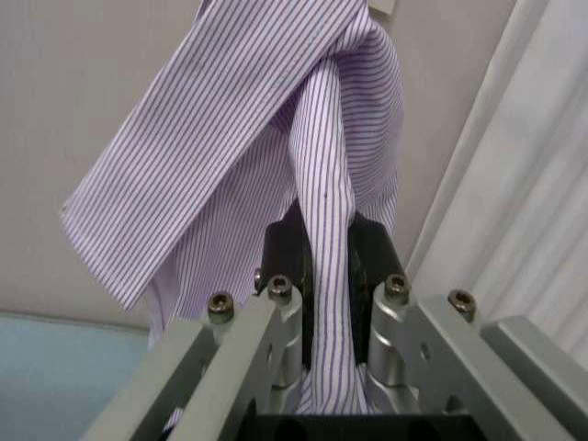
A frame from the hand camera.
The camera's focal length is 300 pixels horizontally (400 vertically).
The distance from the camera to point (303, 22) is 5 inches.
A straight line from point (303, 22) to point (41, 401) would be 27 inches long.
Between point (306, 107) and point (48, 415), the lens is nearest to point (306, 107).
Of point (324, 116) and point (41, 401), the lower depth value goes to point (324, 116).
As the crow flies, point (48, 415) to point (311, 116) is 27 inches.
Point (311, 116) is at a depth of 5 inches.
